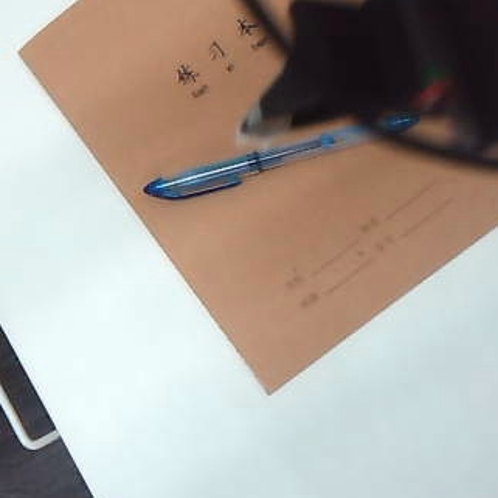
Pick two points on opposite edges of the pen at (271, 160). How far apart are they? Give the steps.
Physical size: about 15.0 cm
Endpoints: (149, 194), (417, 121)
Size in the image = sqrt((417 - 149)^2 + (194 - 121)^2) = 278 px
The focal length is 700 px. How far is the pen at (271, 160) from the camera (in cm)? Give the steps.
Distance = focal length * physical size / size in the image = 700 * 15.0 / 278 = 37.8 cm
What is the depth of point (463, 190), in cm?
36.9
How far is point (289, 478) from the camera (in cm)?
36.7
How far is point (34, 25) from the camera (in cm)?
43.3
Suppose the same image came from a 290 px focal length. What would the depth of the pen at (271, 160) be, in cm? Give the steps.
Distance = focal length * physical size / size in the image = 290 * 15.0 / 278 = 15.6 cm
